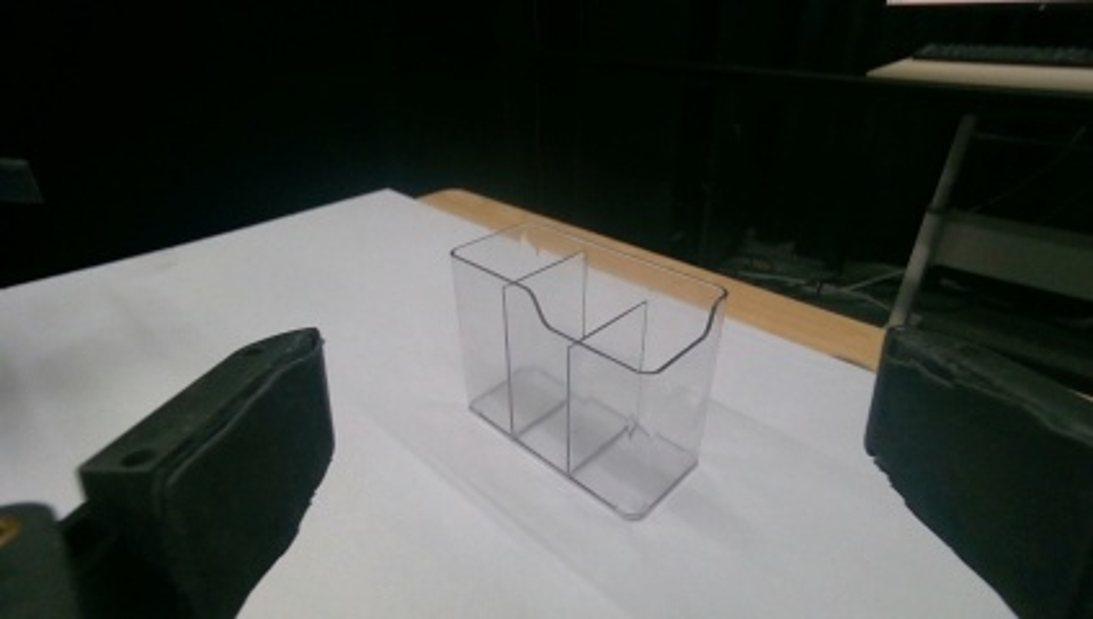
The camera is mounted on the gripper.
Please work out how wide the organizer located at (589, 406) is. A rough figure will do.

Approximately 131 mm.

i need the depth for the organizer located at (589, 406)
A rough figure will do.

Approximately 251 mm.

